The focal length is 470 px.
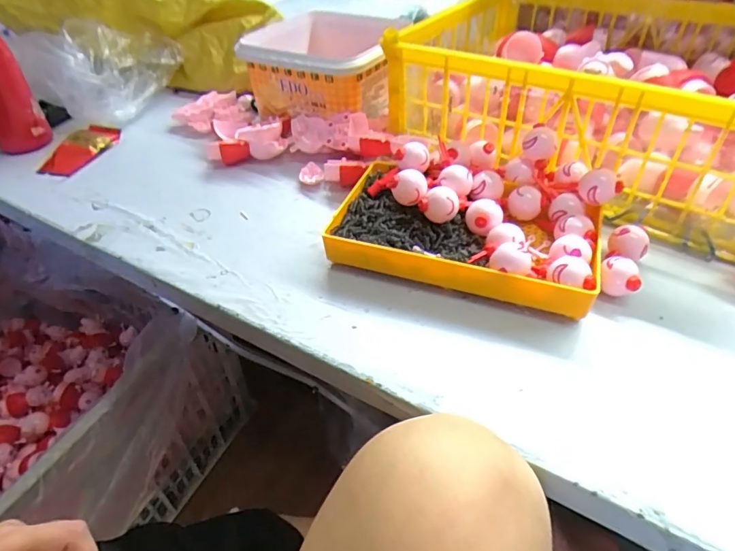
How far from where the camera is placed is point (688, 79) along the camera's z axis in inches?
20.95

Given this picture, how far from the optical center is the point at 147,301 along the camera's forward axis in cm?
111.0

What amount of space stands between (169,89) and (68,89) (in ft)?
0.821

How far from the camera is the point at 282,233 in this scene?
0.514 m

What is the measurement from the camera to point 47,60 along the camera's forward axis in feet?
2.129

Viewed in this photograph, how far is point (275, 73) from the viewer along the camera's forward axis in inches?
25.56

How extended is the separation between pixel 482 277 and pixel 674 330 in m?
0.166

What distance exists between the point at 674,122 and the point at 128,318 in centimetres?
115.9

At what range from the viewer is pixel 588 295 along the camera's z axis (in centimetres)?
37.8

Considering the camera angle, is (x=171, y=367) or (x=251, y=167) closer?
(x=251, y=167)

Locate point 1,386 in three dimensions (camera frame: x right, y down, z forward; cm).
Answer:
(-84.0, 25.4, 108.0)

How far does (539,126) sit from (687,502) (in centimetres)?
35.4

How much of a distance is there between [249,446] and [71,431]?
49.8cm

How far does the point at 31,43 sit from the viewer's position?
0.658m

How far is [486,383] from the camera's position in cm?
36.0

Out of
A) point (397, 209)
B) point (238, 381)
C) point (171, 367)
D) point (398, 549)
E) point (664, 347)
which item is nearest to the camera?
point (398, 549)

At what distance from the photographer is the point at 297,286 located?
450 mm

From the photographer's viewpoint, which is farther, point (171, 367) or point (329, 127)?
point (171, 367)

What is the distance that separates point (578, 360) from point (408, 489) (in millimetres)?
206

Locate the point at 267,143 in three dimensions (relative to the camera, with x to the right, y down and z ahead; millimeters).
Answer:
(-131, -173, 617)

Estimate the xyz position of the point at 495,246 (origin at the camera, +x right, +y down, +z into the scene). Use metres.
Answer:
(0.111, -0.025, 0.408)

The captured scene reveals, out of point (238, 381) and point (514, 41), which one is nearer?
point (514, 41)

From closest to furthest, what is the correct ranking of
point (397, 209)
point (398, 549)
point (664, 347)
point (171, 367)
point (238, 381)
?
1. point (398, 549)
2. point (664, 347)
3. point (397, 209)
4. point (171, 367)
5. point (238, 381)
